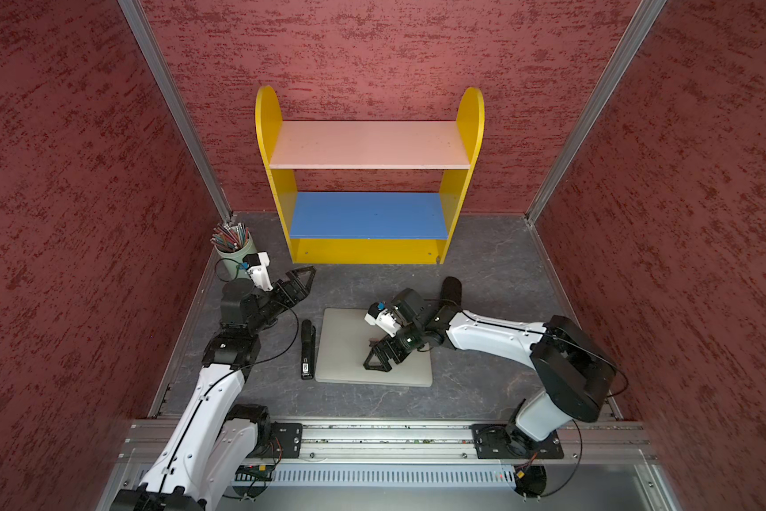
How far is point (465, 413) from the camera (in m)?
0.80
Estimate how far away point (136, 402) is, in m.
0.79
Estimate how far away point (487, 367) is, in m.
0.87
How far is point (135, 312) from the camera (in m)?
0.78
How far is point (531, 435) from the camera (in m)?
0.63
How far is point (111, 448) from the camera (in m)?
0.72
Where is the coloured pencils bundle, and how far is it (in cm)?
(231, 238), 98.5 cm
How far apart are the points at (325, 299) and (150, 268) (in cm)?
47.8
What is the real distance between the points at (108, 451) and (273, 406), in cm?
35.3
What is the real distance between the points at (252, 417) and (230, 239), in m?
0.53
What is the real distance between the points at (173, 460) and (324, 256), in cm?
71.8
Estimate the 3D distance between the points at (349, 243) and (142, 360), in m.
0.67
